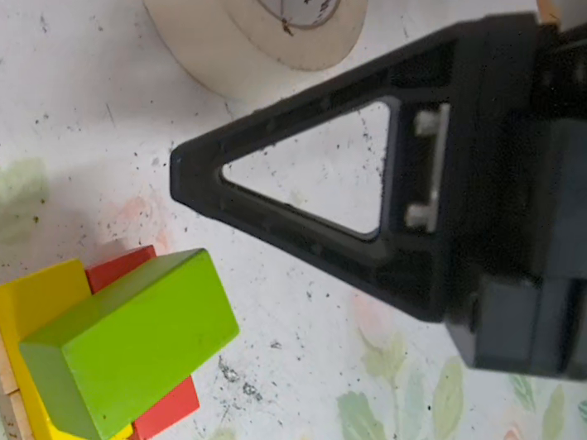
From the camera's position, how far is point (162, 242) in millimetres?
241

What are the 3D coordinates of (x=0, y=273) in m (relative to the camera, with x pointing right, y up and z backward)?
(-0.102, -0.017, -0.180)

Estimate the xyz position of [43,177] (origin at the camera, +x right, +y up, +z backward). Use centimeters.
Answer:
(-9.3, 1.7, -20.0)

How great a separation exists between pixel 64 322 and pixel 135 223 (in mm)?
81

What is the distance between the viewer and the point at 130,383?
150 millimetres

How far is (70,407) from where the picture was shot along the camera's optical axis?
0.14 meters

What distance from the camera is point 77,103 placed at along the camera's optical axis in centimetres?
21.7

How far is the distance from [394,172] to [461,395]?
0.28 m

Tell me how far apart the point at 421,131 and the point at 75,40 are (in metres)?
0.14

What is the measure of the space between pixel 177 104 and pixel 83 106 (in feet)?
0.17

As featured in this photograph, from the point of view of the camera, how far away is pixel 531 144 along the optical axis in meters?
0.14

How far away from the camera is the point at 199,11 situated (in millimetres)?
242

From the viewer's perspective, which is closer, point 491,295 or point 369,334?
point 491,295

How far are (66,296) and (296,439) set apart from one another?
0.16 metres

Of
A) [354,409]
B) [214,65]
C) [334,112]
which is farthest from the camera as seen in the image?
[354,409]

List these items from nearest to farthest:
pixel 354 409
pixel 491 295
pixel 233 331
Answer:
1. pixel 491 295
2. pixel 233 331
3. pixel 354 409

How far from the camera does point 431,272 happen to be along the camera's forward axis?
0.16 m

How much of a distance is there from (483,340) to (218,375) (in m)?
0.14

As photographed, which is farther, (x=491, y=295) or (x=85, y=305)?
(x=85, y=305)

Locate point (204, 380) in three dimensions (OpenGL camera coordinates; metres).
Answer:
(-0.039, -0.066, -0.247)

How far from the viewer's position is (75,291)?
6.76 inches

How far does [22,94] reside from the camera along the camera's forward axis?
19.8 centimetres

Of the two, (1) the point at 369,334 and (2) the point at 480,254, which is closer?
(2) the point at 480,254
